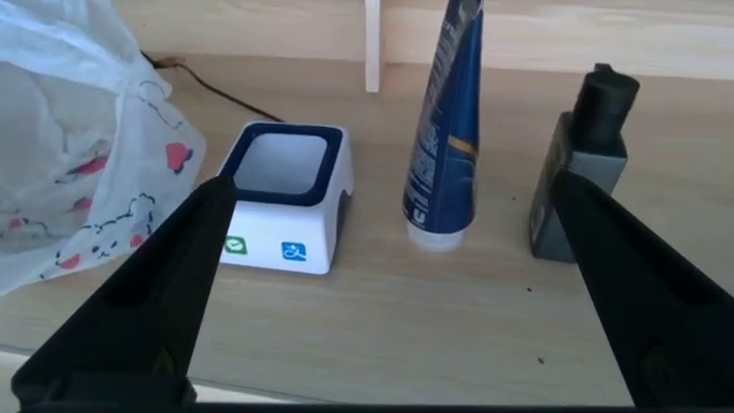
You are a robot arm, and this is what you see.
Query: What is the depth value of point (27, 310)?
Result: 28.2 cm
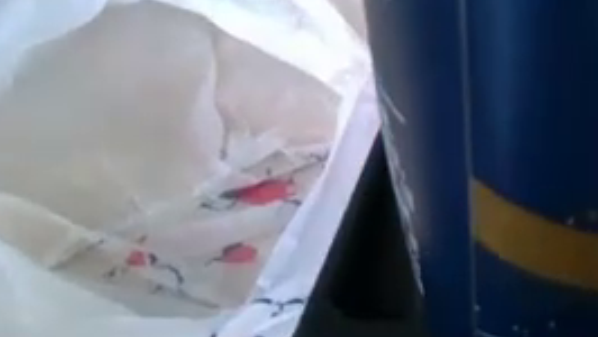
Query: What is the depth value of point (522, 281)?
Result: 6.2 cm
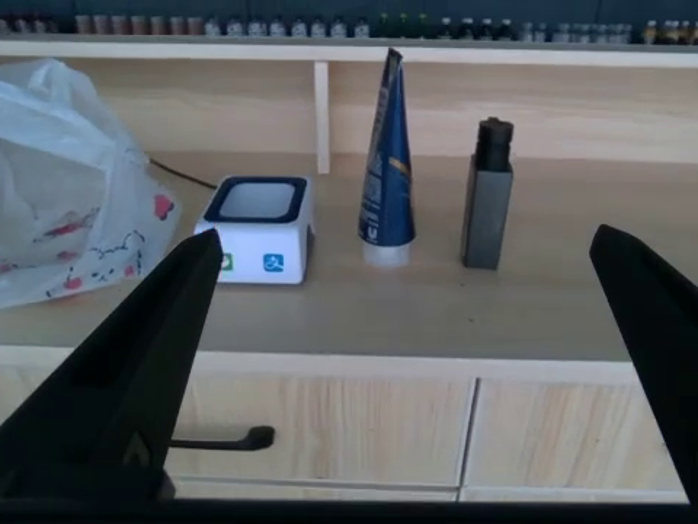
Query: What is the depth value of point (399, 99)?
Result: 37.0 cm
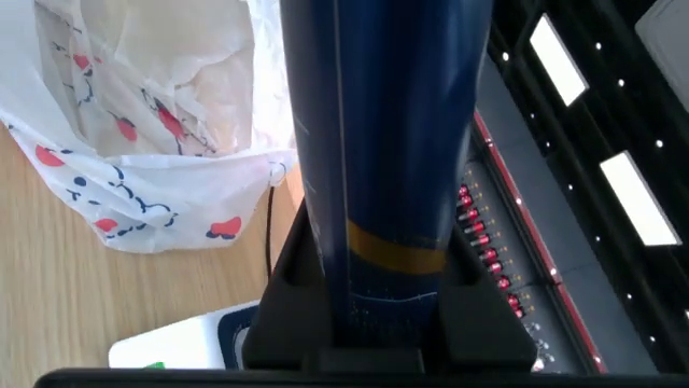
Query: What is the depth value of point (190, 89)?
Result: 35.5 cm
